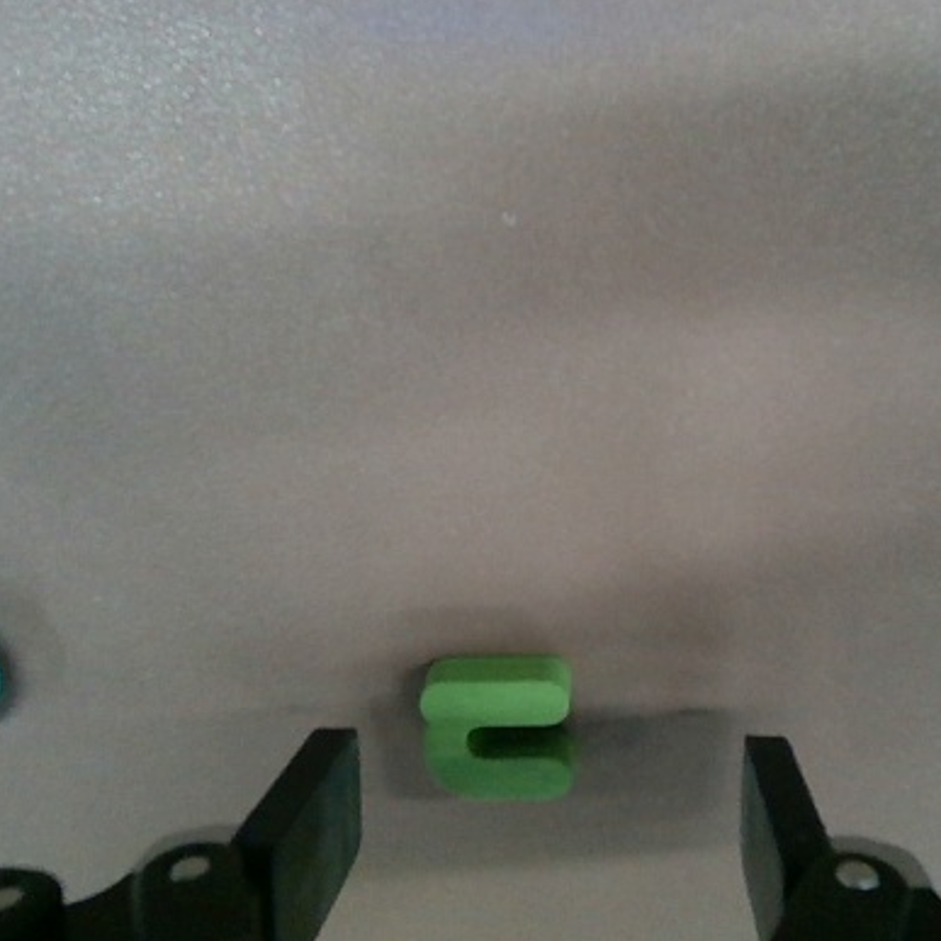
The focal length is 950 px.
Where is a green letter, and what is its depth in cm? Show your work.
Location: (502, 725)
Edge pixels: (424, 727), (567, 727)
Apparent size = 567 - 424 = 143 px
True size: about 2.4 cm
Distance from the camera = focal length * true size / apparent size = 950 * 2.4 / 143 = 15.9 cm
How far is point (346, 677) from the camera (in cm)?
15.7
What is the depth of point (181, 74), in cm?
12.7
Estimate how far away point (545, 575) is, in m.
0.15
